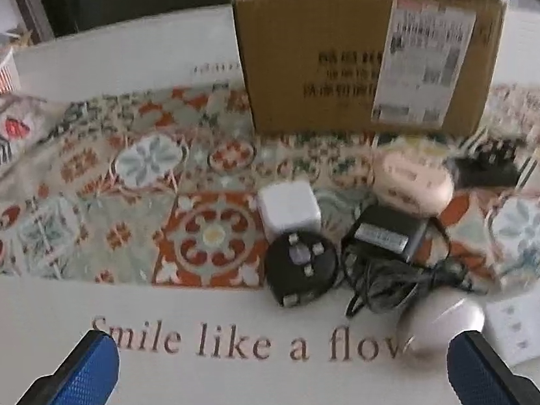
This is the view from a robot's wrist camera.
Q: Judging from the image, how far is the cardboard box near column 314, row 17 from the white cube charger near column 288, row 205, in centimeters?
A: 15.6 centimeters
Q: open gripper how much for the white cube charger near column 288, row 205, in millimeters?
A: 45 millimeters
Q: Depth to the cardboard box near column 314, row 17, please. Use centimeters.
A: 29.7 centimeters
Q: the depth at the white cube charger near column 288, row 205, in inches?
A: 12.3 inches
